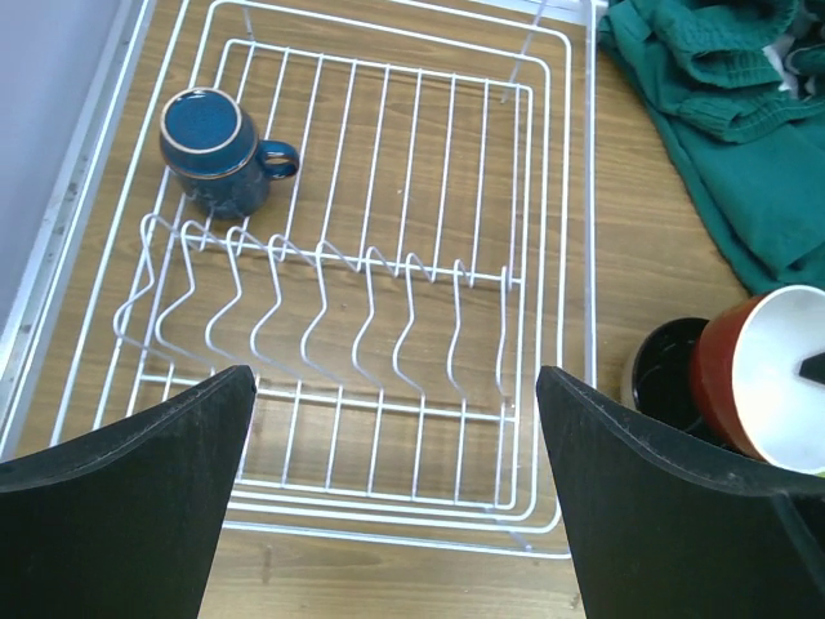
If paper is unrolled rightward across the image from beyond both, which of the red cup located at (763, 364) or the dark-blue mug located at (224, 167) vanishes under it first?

the dark-blue mug

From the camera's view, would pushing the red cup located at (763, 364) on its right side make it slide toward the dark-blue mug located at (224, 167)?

yes

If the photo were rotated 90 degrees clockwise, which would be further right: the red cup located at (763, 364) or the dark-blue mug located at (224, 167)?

the dark-blue mug

